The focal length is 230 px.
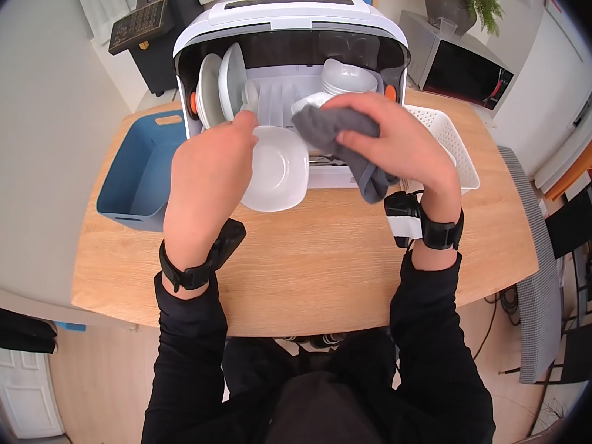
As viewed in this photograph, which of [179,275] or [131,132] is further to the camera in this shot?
[131,132]

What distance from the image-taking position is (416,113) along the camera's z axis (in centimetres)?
39.2

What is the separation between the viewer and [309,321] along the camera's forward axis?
12.79 inches

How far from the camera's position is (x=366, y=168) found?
0.756ft

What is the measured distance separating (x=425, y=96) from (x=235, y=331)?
30.04 inches

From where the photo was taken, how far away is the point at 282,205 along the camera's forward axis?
279 mm

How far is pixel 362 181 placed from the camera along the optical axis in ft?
0.772

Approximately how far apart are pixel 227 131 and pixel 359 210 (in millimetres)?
286

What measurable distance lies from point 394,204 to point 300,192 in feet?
0.383

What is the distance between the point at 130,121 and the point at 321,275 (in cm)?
74.1

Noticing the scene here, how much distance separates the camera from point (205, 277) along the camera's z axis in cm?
20.7

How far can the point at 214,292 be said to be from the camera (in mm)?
263

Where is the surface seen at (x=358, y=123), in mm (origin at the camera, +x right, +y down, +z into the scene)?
(65, -100, 211)

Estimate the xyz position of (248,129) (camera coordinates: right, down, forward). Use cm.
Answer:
(-4.3, -8.4, 19.1)

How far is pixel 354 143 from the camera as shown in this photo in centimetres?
21.7

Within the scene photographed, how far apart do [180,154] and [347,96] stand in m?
0.169

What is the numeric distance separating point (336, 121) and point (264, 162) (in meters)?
0.100

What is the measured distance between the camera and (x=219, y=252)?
22.9cm

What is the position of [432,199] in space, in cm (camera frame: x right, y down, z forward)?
(13.3, -2.1, 19.2)
